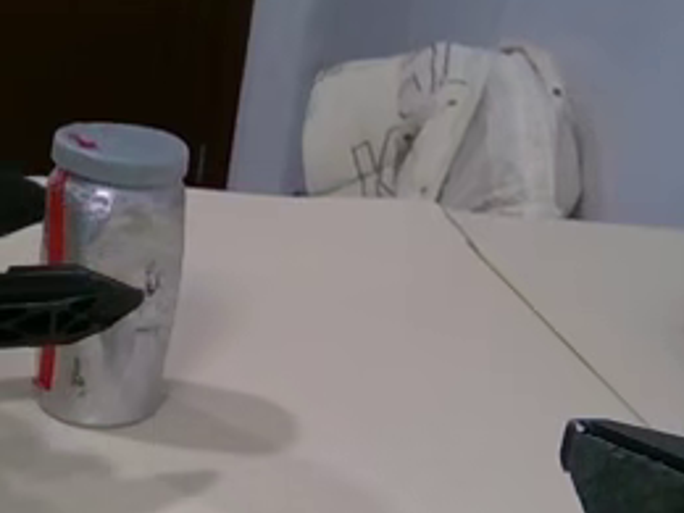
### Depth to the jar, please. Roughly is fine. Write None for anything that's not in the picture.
15 inches

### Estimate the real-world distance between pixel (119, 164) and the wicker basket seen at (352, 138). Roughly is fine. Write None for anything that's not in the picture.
None

